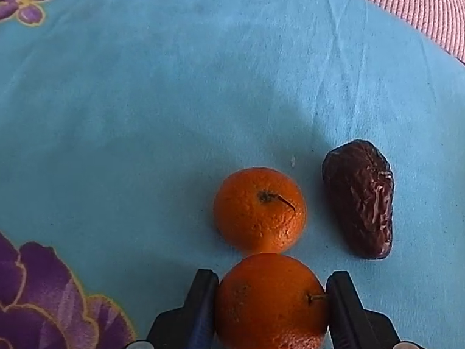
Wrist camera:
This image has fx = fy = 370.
Would moving the tangerine at pixel (269,304) rightward in the camera view bring it horizontally closer to the dark wrinkled fruit at pixel (358,177)?
Answer: yes
If the image were flipped top to bottom before planning, on which side, left or right, would the dark wrinkled fruit at pixel (358,177) appear?
Answer: right
Suppose the image is rotated 180 degrees. Which of the tangerine at pixel (269,304) or the dark wrinkled fruit at pixel (358,177) would end up nearer the bottom edge?
Answer: the dark wrinkled fruit
If the dark wrinkled fruit at pixel (358,177) and the tangerine at pixel (269,304) were towed in a line straight toward the camera, would the dark wrinkled fruit at pixel (358,177) be in front?
Answer: no
Which half of the photo, left or right, would you crop off to keep the part of the blue flowered cloth at pixel (13,122)?
Answer: right
